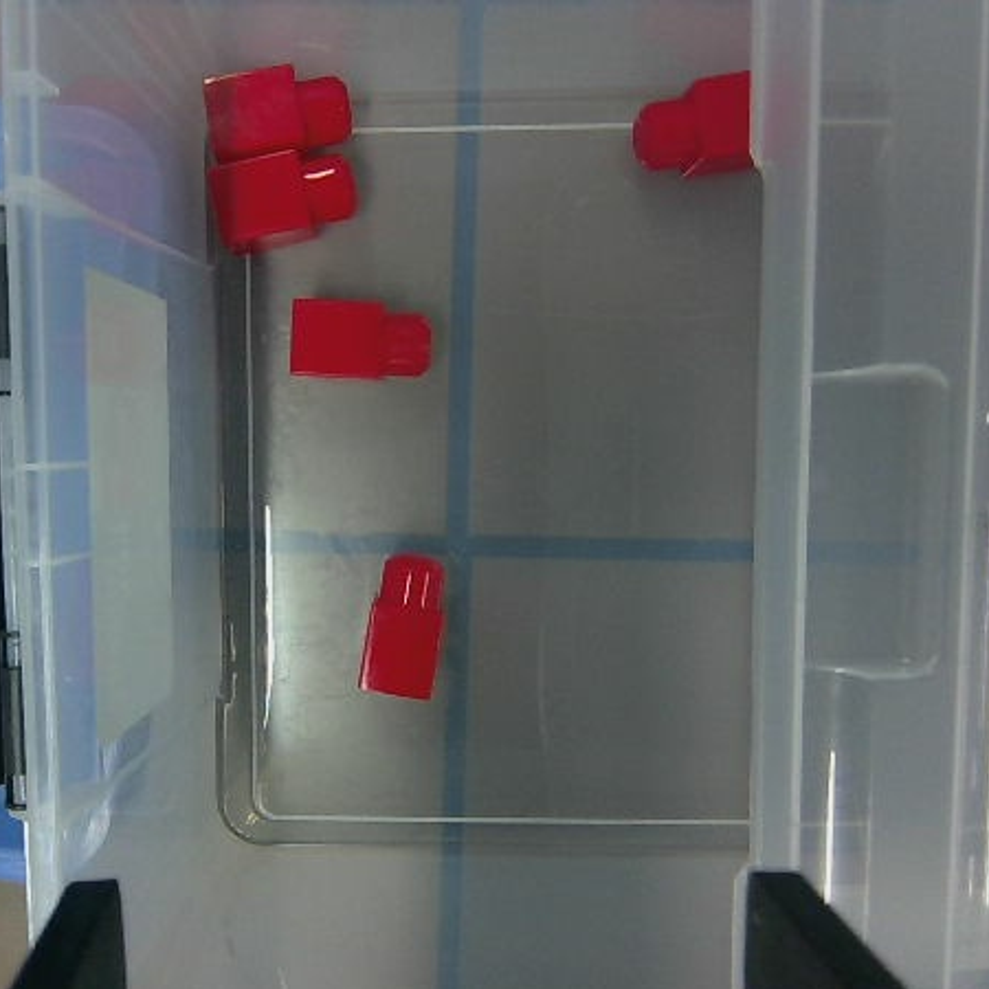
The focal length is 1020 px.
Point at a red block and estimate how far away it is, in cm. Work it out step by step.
Location: (403, 627)
Opposite edges: (394, 695), (418, 557)
Size in pixels = sqrt((418 - 394)^2 + (695 - 557)^2) = 140 px
Real size ≈ 5.8 cm
Depth = focal length * real size / size in pixels = 1020 * 5.8 / 140 = 42.3 cm
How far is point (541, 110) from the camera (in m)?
0.427
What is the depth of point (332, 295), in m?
0.439
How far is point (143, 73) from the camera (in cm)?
35.6
